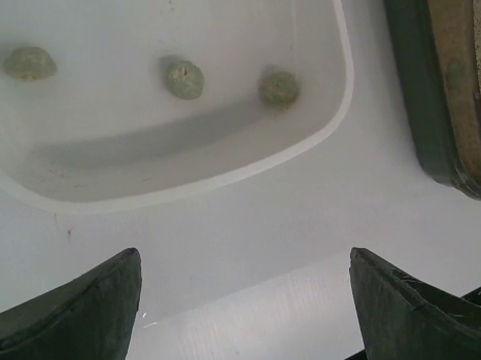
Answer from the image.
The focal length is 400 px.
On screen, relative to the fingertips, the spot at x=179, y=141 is higher.
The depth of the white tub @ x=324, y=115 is 32.3cm.
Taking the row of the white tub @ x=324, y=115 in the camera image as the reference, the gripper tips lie below it.
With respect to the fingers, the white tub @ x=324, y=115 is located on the right.
